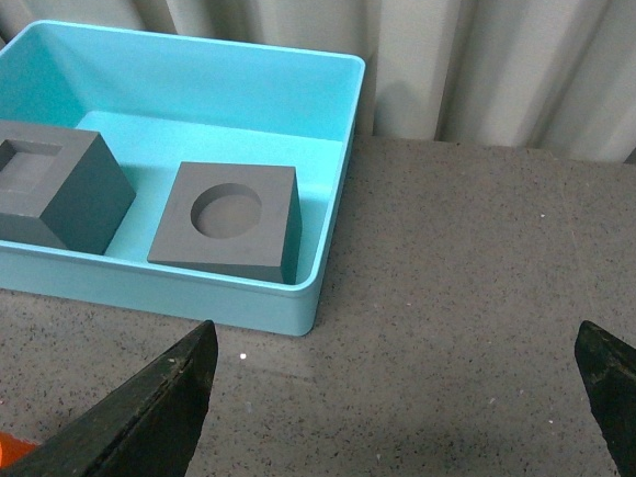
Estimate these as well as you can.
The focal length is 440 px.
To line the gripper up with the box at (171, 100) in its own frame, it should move 19.8 cm to the left and 3.6 cm down.
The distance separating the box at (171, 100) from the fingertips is 43.7 cm.
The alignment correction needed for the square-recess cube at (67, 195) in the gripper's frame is 22.3 cm to the left and 6.8 cm down.
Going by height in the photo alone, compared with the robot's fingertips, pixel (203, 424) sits lower.
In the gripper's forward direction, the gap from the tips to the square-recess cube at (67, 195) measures 22.0 cm.
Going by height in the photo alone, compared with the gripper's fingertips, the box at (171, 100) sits higher.
